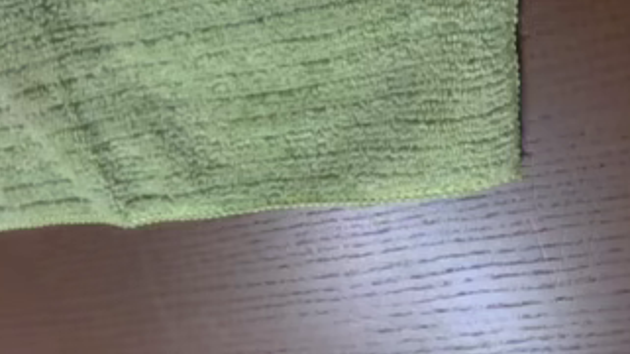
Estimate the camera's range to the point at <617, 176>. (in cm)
17.8 cm from the camera.
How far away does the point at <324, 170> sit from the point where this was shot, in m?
Roughly 0.210 m from the viewpoint.
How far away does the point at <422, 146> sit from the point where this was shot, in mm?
I'd estimate 193 mm.
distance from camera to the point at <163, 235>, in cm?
I'd estimate 24.5 cm.
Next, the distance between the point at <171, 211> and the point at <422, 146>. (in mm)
Straight line: 97 mm.
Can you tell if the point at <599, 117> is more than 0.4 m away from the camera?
No.
